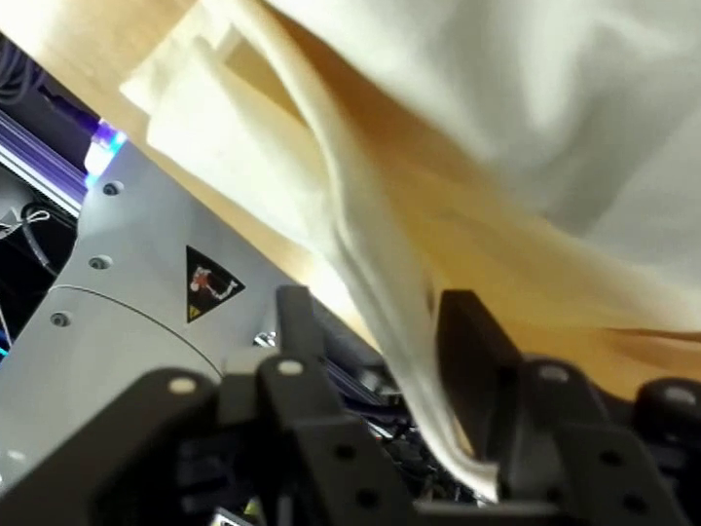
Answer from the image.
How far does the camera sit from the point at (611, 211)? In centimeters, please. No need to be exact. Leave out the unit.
18

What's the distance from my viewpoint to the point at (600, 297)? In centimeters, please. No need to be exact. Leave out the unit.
20

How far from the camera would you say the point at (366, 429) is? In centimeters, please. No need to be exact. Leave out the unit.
10

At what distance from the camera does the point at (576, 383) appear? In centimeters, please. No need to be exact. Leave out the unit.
13

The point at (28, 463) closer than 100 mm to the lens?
no

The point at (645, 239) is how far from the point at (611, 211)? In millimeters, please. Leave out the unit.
11

